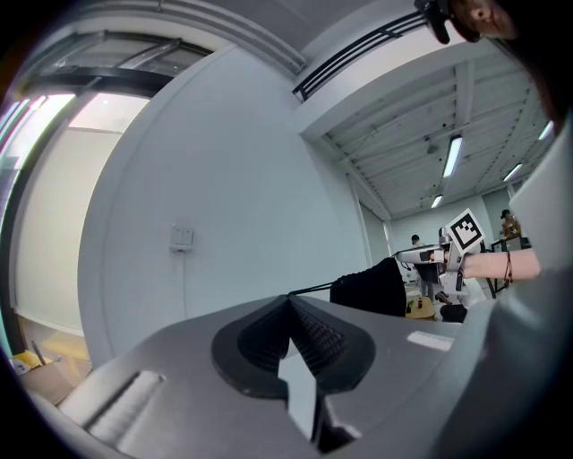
(1) Is pixel (388, 165) nearer the camera than pixel (276, 122), or is it the reverse?
Solution: Out of pixel (388, 165) and pixel (276, 122), closest to the camera is pixel (276, 122).
(2) Guess how far pixel (318, 118) is from the lens. Answer in metres.
Solution: Relative to the camera, pixel (318, 118) sits at a depth of 1.10 m.
(3) How far into the scene is pixel (406, 246), counting from the camera in metres?
Solution: From the lens, pixel (406, 246) is about 3.84 m away.
